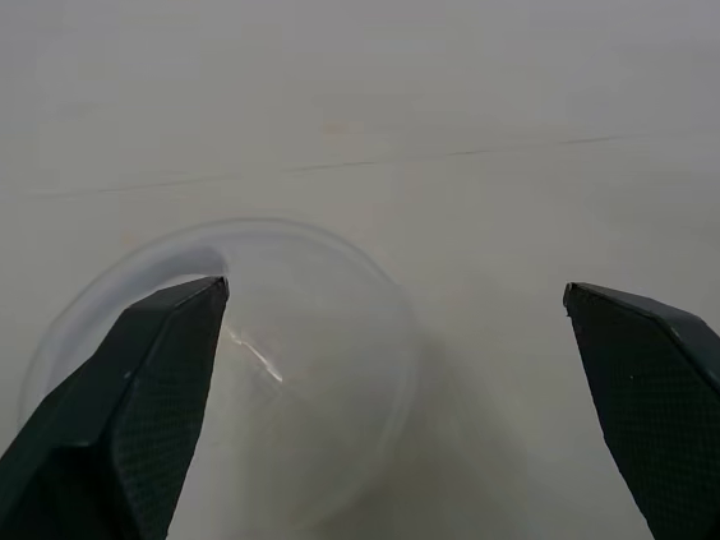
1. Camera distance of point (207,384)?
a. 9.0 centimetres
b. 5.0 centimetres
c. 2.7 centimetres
a
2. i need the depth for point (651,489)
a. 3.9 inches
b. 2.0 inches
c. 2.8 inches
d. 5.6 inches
c
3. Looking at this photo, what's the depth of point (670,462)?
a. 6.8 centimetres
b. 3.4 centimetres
a
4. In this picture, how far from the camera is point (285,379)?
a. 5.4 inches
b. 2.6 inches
a
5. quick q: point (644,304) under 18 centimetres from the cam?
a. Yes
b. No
a
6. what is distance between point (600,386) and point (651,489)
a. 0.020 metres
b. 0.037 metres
a
